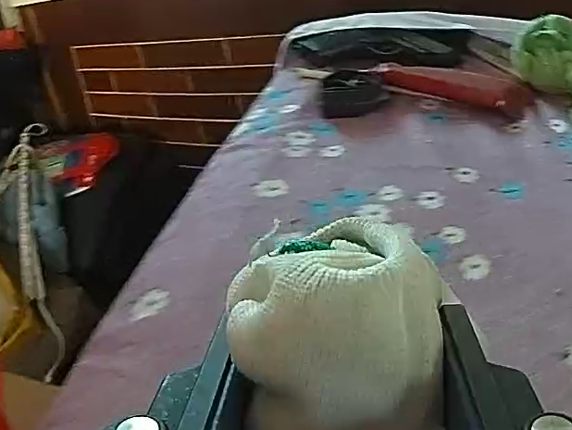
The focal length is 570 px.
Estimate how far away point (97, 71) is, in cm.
108.9
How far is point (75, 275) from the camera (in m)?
0.833
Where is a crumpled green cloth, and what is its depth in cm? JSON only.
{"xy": [556, 63], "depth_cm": 51.0}
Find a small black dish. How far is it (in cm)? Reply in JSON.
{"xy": [350, 95], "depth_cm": 52.8}
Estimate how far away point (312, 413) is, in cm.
8.9
